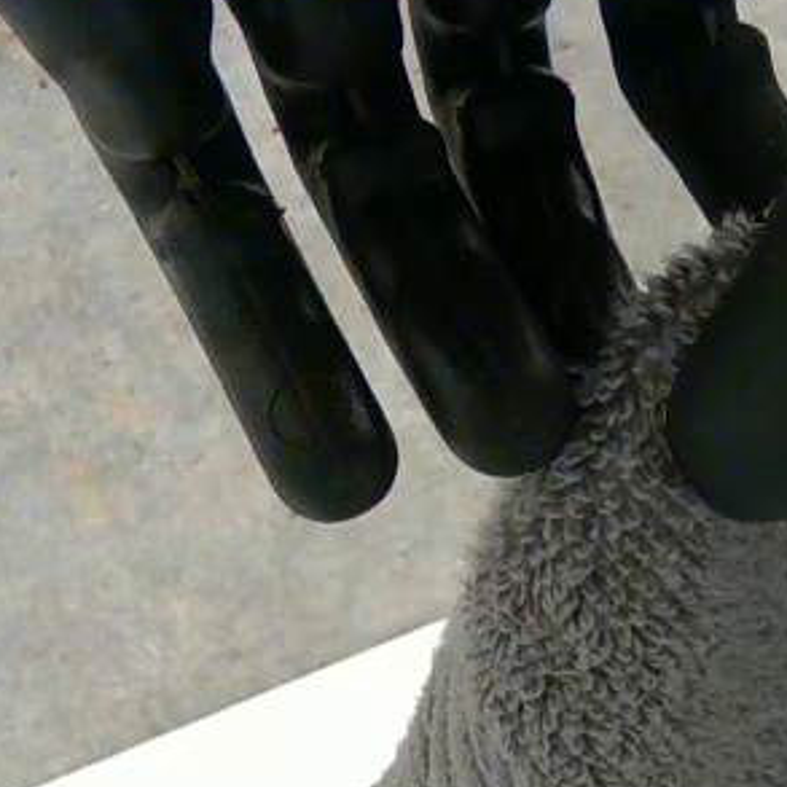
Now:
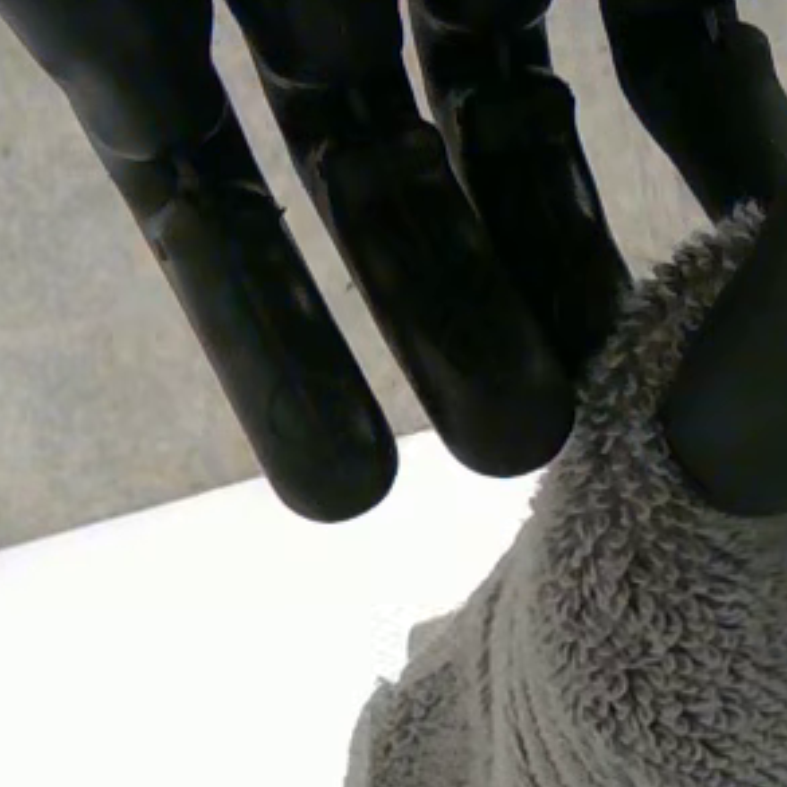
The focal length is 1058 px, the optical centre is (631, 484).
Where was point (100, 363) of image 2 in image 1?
[47, 618]
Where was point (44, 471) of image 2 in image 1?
out of view
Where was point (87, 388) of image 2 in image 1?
[35, 644]
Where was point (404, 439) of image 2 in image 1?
[363, 654]
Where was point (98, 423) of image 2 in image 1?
[48, 678]
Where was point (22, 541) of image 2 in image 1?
out of view
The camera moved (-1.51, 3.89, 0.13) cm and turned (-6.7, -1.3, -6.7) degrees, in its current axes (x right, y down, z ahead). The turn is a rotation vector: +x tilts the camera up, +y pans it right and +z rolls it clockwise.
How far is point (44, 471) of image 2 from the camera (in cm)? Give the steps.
In image 1: out of view, so can't triangulate
Estimated depth: about 63.2 cm
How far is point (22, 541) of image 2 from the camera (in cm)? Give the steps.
In image 1: out of view, so can't triangulate
Estimated depth: about 63.9 cm
